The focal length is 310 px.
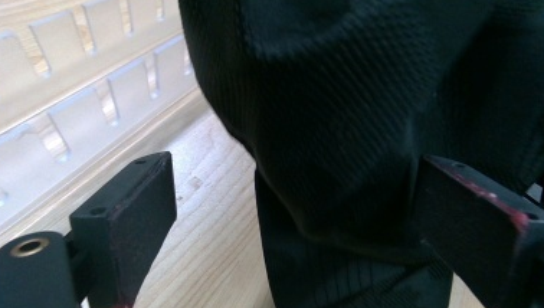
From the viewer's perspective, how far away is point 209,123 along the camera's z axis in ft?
0.88

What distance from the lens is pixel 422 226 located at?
0.09 meters

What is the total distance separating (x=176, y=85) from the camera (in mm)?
256

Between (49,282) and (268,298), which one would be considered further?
(268,298)

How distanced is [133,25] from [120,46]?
0.072ft

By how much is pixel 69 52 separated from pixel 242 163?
157 mm

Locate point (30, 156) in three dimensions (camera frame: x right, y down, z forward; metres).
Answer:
(-0.133, 0.001, 0.167)

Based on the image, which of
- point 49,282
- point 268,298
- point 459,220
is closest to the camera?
point 49,282

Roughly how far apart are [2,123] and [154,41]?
148 mm

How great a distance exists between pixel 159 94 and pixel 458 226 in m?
0.22

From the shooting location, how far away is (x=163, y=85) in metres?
0.24

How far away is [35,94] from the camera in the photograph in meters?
0.22

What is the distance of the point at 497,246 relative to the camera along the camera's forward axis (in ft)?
0.21

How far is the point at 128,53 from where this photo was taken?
0.28 metres

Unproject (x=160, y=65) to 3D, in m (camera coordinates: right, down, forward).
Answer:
(-0.081, -0.064, 0.223)

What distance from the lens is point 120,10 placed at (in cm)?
24.8

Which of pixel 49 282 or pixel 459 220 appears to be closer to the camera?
pixel 49 282

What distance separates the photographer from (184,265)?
197mm

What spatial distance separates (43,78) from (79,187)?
0.293 feet

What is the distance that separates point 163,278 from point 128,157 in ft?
0.31

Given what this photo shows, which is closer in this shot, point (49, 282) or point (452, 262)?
point (49, 282)

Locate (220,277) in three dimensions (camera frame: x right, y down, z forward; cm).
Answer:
(-3.3, 8.0, 20.0)

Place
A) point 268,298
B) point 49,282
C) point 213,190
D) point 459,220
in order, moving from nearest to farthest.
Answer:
point 49,282 → point 459,220 → point 268,298 → point 213,190
